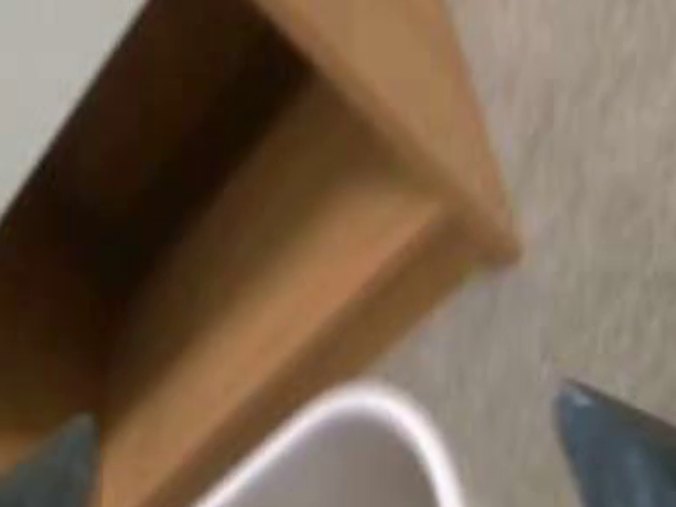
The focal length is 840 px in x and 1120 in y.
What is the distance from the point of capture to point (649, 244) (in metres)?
0.528

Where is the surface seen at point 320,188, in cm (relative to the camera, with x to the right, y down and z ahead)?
(-1.5, -3.6, 66.0)

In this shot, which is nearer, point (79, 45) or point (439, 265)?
point (79, 45)

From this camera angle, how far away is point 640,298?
51.9cm

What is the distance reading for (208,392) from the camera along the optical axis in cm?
66.5

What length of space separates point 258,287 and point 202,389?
7.8cm

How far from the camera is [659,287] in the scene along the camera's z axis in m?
0.511

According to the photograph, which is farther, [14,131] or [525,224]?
[525,224]

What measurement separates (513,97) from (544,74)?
25 mm

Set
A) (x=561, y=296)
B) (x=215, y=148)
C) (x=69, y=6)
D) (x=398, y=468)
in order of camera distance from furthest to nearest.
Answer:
(x=215, y=148) → (x=561, y=296) → (x=69, y=6) → (x=398, y=468)

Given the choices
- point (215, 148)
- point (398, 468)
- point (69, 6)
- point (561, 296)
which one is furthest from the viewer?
point (215, 148)

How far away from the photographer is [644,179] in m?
0.547

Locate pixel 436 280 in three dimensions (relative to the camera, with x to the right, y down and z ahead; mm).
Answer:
(69, 16, 614)

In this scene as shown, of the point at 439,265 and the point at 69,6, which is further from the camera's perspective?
the point at 439,265

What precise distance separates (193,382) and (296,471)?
433 mm

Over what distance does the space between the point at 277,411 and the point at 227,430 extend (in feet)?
0.134

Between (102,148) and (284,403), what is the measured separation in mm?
319

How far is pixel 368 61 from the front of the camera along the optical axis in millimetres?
513

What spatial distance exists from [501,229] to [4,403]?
40.8 centimetres

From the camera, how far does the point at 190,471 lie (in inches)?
26.54

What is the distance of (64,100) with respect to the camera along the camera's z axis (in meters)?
0.465

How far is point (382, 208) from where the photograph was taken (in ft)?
1.973

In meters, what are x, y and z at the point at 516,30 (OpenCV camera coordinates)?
(0.136, -0.127, 0.680)
